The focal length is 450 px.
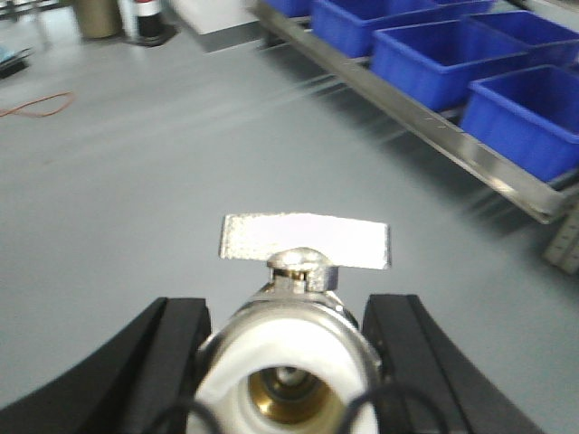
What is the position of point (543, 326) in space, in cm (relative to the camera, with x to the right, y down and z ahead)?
(79.2, 38.8, 133.2)

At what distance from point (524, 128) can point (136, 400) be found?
1425 millimetres

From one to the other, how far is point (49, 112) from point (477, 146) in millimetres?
1837

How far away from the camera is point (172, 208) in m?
1.663

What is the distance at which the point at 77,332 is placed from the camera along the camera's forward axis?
1.320m

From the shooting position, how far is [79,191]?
5.680ft

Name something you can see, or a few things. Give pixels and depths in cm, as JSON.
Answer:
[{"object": "valve", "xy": [306, 242], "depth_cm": 28.6}]

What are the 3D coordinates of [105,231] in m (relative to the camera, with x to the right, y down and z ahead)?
(-0.608, 0.125, 1.586)

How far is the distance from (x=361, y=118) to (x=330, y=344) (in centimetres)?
201.7

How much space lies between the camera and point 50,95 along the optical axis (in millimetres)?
2197

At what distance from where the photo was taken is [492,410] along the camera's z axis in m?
0.082

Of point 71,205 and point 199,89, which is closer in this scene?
point 71,205

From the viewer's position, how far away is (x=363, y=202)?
5.526ft

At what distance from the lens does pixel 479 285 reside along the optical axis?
1.431 metres

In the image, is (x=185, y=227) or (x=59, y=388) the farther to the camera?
(x=185, y=227)

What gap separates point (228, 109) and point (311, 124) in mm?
404

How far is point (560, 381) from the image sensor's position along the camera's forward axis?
1.216 meters

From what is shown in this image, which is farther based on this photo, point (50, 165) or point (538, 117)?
point (50, 165)
